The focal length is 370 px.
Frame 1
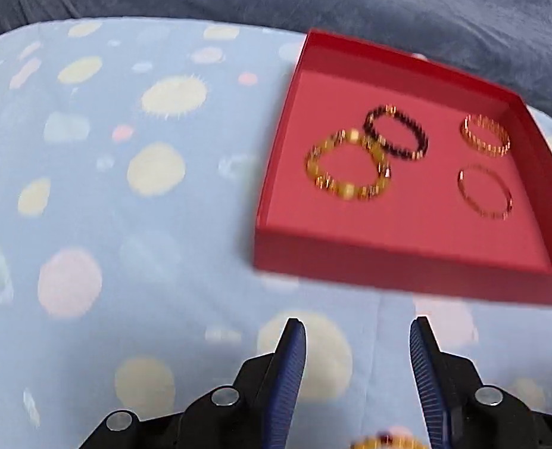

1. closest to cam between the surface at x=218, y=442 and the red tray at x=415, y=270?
surface at x=218, y=442
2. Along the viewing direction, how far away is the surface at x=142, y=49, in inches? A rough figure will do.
15
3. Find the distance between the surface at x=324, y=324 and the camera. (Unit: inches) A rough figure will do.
8
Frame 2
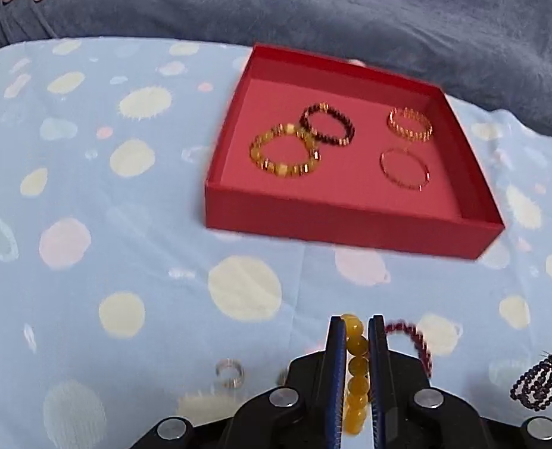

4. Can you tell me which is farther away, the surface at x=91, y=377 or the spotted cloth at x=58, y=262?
spotted cloth at x=58, y=262
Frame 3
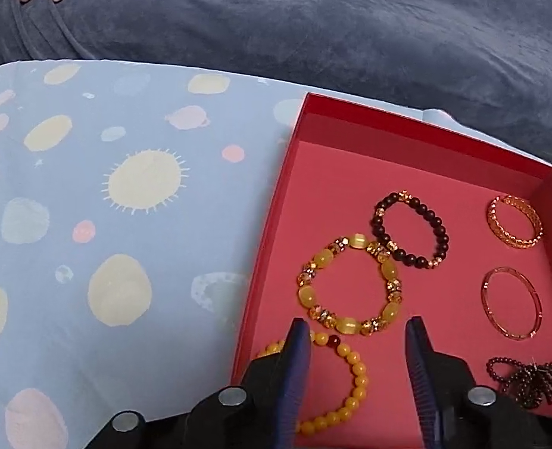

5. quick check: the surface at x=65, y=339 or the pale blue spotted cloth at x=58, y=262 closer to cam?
surface at x=65, y=339
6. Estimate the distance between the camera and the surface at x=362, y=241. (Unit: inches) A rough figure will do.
10
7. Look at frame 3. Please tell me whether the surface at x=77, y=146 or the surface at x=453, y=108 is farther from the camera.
surface at x=453, y=108
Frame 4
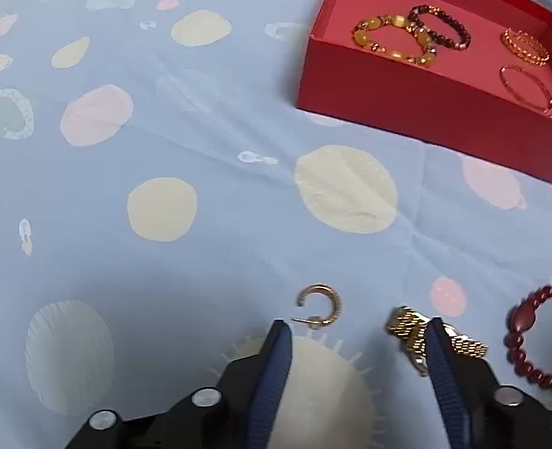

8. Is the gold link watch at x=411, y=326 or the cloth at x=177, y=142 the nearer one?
gold link watch
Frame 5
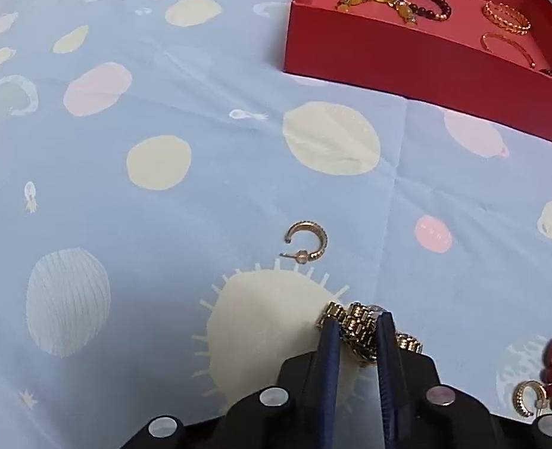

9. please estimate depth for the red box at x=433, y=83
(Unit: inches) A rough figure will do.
8
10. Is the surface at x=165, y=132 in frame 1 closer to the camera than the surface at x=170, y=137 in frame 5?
No.
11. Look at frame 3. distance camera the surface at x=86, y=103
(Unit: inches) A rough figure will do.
13
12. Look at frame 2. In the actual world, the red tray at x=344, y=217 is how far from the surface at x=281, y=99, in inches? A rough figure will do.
8
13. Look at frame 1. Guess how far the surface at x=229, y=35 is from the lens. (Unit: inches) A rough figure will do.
16
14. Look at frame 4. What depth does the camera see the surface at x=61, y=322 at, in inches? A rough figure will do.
5
